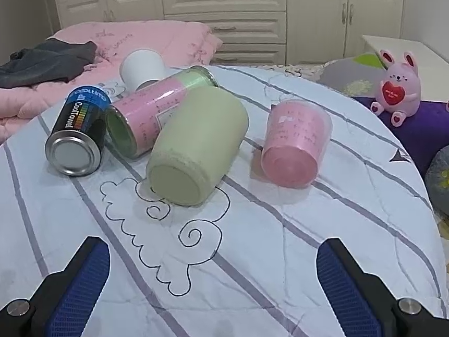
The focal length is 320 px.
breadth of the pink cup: 0.056 m
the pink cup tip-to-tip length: 0.086 m
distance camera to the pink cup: 0.277 m
